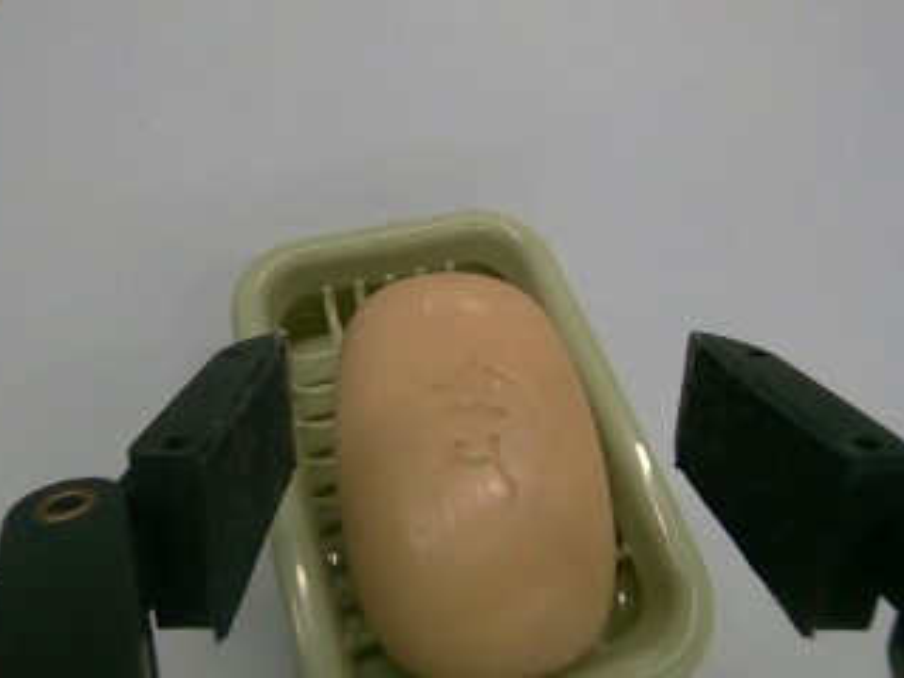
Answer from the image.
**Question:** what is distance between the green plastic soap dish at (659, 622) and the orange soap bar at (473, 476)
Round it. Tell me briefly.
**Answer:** Best guess: 5 centimetres.

